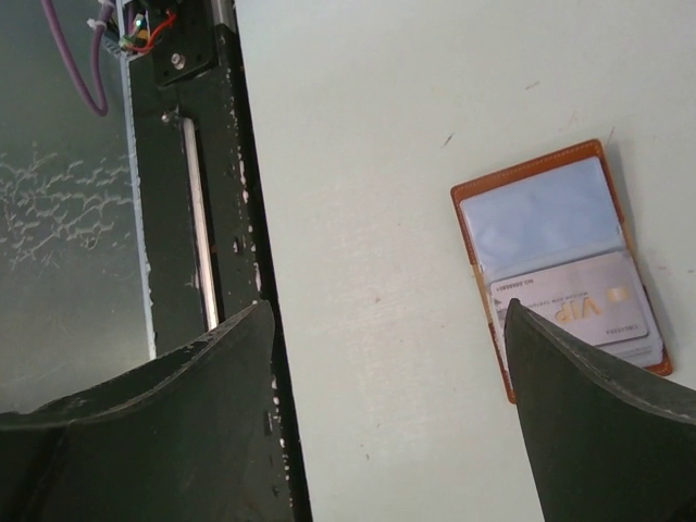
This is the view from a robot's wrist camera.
[request] Sliding the white VIP card @ 582,294 straight sideways out of the frame, which way is the longer trip, right or left?
[reply] Left.
[request] In a vertically flipped version of this photo, is the white VIP card @ 582,294 on the left or right?
[reply] Right.
[request] After spinning the image half a turn, is the card holder @ 549,249 on the left-hand side?
[reply] Yes.
